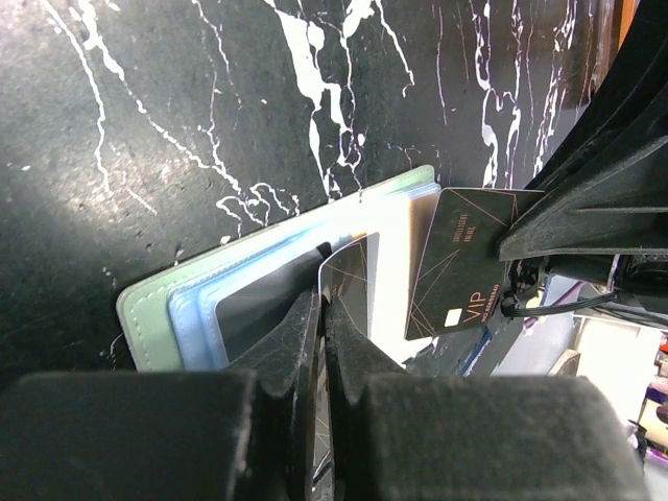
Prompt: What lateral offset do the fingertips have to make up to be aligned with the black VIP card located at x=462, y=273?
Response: right 2.8 in

